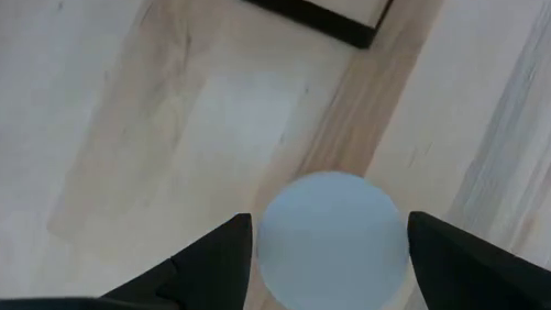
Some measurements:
<question>What distance separates the surface at (230, 76) from the camera? In mm, please. Just the number.</question>
<answer>174</answer>
<question>Which is nearer in depth, the surface at (229, 296) or the surface at (245, 7)?</question>
<answer>surface at (229, 296)</answer>
<question>Quick sanity check: the surface at (125, 109) more than 110mm out from the camera?</question>
<answer>yes</answer>
<question>Could you estimate how far the surface at (510, 97) is from the camera? In mm, please. Just the number.</question>
<answer>163</answer>
<question>How far does the camera sit from the surface at (494, 174)? In mm, please. Just the number.</question>
<answer>162</answer>
<question>Estimate how far from the lens the surface at (200, 152) is. In mm, please. Just the number.</question>
<answer>174</answer>
<question>Between the surface at (230, 76) and the surface at (229, 296), what's the distance? In mm, please. Just the number.</question>
<answer>116</answer>
